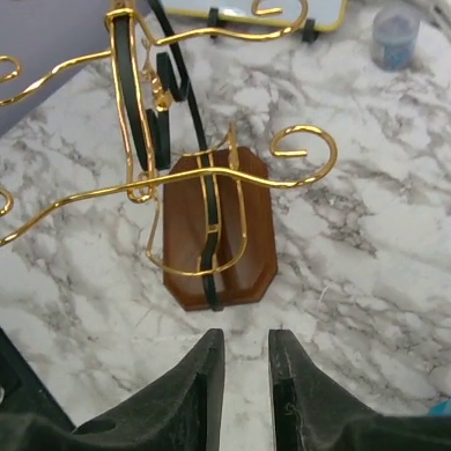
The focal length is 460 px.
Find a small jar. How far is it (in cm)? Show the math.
Location: (396, 28)
Endpoints: (372, 31), (415, 40)
Apparent size = √((415 - 372)² + (40 - 31)²) = 44 px
Real size ≈ 5.6 cm
Depth = focal length × real size / apparent size = 460 × 5.6 / 44 = 58.5 cm
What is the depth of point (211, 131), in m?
0.628
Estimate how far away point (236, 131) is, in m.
0.621
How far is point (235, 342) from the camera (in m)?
0.517
